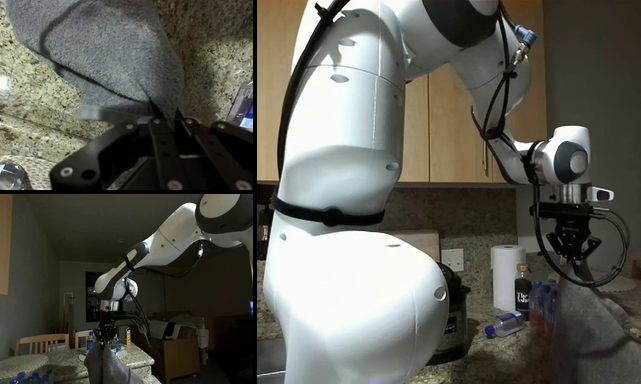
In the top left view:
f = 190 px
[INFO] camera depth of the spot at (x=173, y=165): 7.9 cm.
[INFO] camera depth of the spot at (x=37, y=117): 46.2 cm.
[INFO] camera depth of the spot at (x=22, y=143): 42.0 cm.
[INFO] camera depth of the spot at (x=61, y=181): 7.8 cm.
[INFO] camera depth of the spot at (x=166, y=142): 9.8 cm.
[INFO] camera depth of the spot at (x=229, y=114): 57.8 cm.
